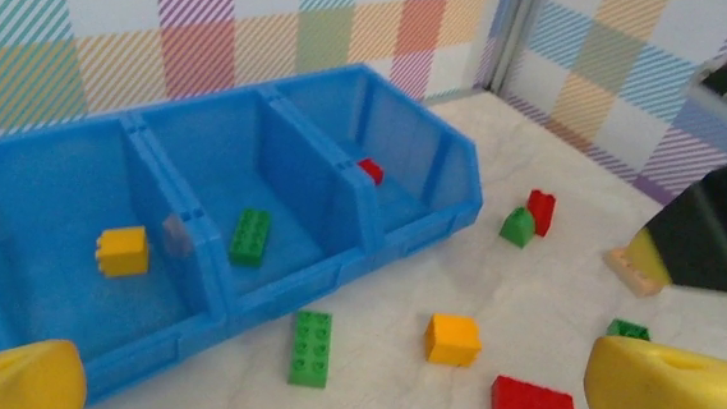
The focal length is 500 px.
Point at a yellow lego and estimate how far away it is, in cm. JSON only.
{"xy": [451, 338], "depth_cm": 43.9}
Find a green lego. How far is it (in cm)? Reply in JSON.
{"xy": [312, 340], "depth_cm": 43.4}
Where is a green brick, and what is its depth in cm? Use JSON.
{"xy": [519, 225], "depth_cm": 57.4}
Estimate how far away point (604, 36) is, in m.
0.764
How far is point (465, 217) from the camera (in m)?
0.550
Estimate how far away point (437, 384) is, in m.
0.436
